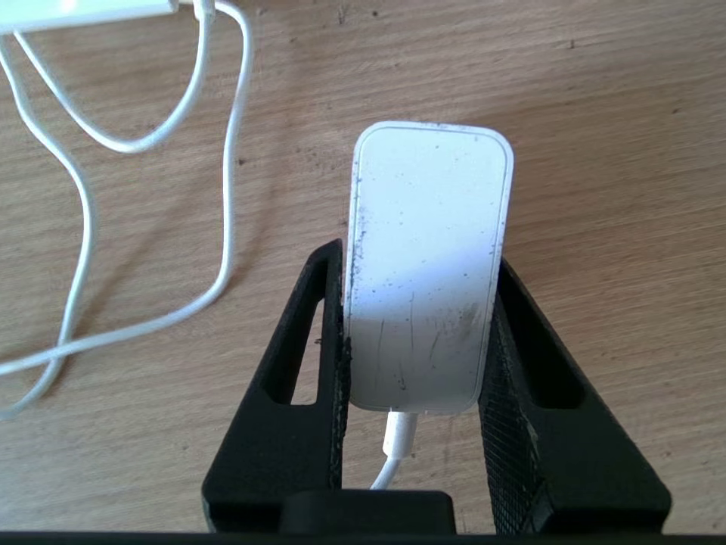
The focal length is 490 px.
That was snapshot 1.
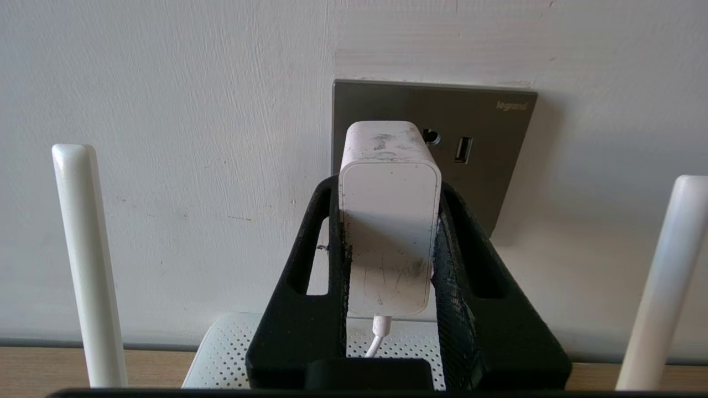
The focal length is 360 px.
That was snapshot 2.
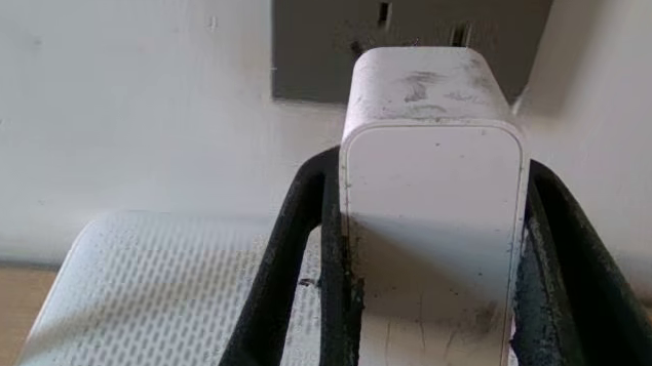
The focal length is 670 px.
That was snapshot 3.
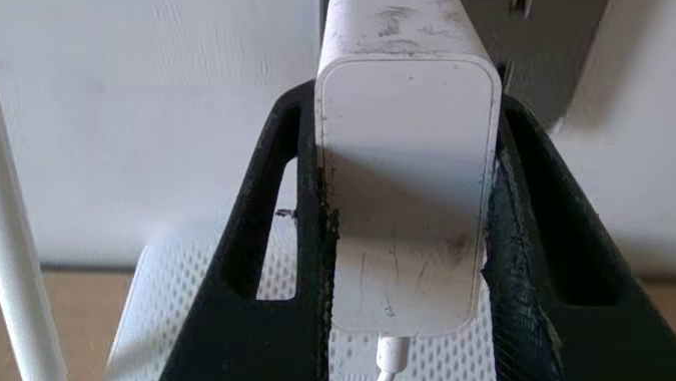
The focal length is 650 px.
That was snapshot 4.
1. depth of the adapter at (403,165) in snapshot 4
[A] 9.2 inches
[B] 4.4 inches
[B]
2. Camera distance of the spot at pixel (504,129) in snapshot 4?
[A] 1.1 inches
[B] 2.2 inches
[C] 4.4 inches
[C]
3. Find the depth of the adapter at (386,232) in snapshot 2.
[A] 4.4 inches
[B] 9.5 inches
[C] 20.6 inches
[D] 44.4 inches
[A]
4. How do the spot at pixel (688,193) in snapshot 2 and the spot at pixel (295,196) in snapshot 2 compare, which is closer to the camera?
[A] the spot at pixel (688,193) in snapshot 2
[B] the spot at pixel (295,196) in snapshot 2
[A]
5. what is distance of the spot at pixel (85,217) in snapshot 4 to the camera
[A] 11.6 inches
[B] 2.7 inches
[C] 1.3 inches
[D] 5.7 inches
[A]
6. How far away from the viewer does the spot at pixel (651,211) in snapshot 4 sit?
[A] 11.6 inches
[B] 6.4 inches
[A]
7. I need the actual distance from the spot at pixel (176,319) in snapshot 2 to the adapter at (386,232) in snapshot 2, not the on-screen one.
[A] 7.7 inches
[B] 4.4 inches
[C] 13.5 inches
[A]
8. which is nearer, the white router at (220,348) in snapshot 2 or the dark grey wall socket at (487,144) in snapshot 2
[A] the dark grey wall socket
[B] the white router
[A]
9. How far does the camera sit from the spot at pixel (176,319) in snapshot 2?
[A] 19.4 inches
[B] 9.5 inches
[B]
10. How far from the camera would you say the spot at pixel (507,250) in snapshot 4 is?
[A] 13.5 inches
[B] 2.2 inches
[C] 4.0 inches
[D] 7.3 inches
[C]
